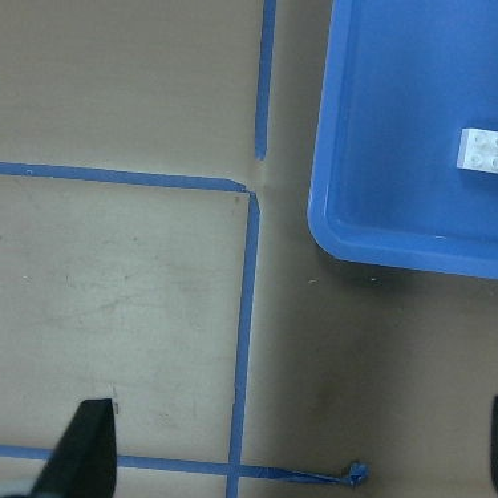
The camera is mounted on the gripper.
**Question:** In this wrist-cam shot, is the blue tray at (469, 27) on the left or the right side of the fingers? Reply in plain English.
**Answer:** I'm going with right.

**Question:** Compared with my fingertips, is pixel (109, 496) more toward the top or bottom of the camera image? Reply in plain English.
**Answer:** Pixel (109, 496) is nearer the bottom of the camera image than the fingertips.

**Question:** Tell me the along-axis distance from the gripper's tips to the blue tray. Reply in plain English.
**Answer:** About 357 mm, forward only.

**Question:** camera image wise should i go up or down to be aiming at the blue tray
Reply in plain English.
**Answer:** In the picture, up.

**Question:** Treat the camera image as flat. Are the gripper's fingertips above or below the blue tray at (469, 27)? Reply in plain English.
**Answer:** In the camera image, the gripper's fingertips are below the blue tray at (469, 27).

